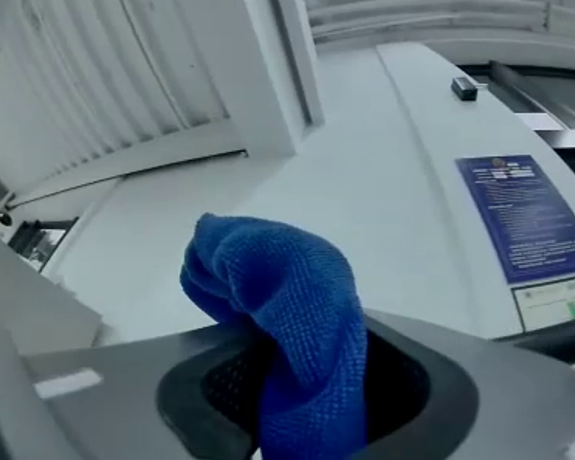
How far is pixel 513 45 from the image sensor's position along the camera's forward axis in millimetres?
1439

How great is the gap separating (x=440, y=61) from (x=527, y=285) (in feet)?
5.978

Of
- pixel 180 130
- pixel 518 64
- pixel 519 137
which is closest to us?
pixel 519 137

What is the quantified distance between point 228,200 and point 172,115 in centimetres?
79.8

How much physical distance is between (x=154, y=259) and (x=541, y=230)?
1.199 m

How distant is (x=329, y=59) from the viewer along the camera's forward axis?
1.960m

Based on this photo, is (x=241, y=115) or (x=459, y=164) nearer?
(x=459, y=164)

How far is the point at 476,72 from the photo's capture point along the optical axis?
1.789 meters

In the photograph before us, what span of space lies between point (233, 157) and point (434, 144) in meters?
0.912

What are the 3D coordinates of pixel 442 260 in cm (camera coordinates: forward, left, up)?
(48.9, -36.6, -8.5)

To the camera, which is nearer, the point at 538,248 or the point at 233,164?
the point at 538,248

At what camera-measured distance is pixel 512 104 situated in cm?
132.8

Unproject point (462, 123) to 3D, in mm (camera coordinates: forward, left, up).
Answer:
(736, -717, 432)

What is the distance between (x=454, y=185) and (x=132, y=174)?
182.4 centimetres

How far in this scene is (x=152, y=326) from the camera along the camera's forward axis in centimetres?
64.8

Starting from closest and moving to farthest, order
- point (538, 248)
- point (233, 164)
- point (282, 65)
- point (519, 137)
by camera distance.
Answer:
point (538, 248)
point (519, 137)
point (282, 65)
point (233, 164)

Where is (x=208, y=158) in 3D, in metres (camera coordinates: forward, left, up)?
(1.204, 0.428, 0.369)

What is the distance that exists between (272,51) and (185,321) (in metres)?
0.946

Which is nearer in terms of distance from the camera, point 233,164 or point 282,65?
point 282,65

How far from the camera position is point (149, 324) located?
65.4 centimetres

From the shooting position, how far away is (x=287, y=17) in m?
0.747

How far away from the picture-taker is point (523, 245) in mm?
393

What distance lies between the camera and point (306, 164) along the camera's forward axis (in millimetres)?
898
